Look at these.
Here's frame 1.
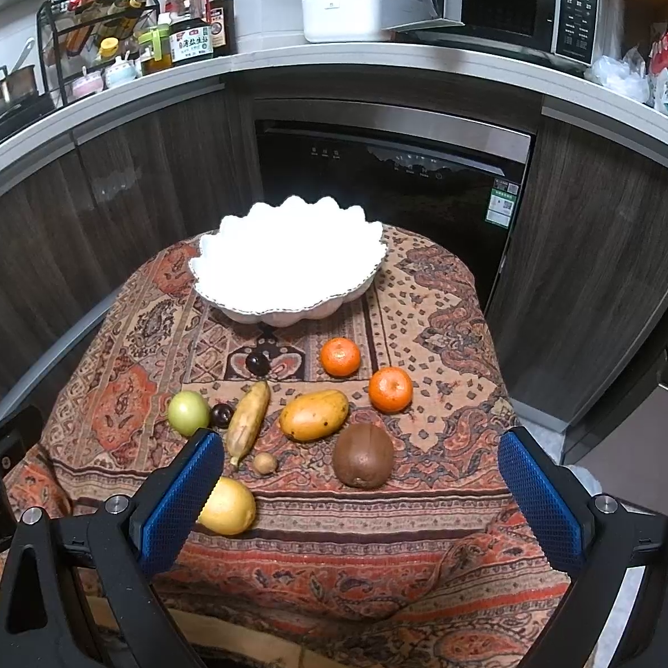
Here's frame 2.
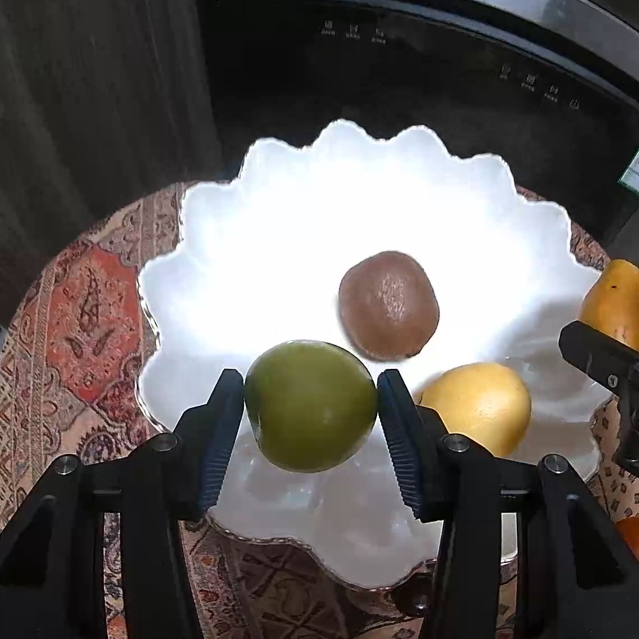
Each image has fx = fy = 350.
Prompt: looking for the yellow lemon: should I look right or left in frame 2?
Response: right

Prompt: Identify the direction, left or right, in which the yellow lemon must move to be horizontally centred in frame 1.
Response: right

